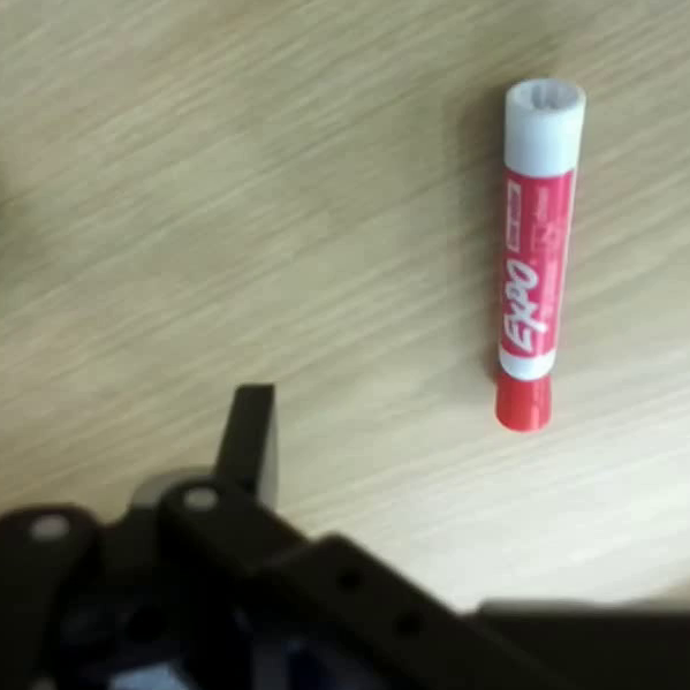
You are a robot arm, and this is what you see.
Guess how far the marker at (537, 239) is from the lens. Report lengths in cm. 21.8 centimetres, roughly.
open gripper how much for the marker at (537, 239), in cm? Roughly 1.7 centimetres.
